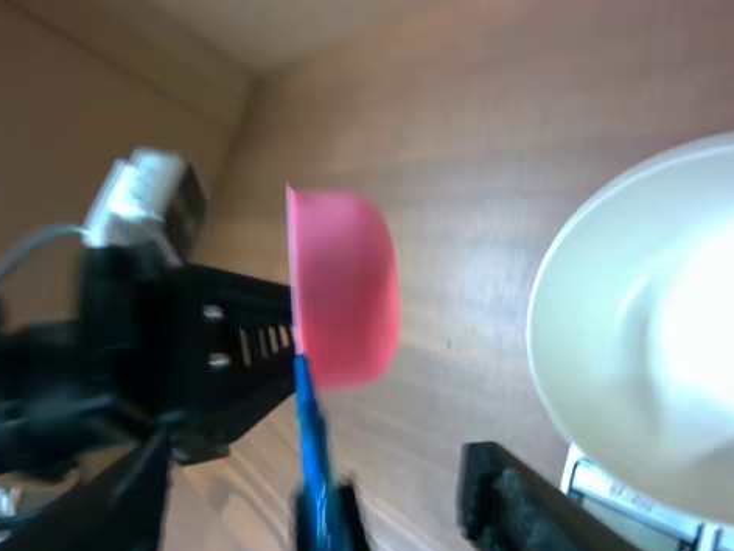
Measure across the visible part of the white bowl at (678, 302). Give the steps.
Physical span ≈ 16.5 cm
Opposite edges: (676, 148), (676, 508)
Span in pixels = 508 − 148 = 360 px
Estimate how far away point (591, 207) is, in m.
0.27
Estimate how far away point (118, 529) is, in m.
0.07
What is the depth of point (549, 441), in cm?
34.8
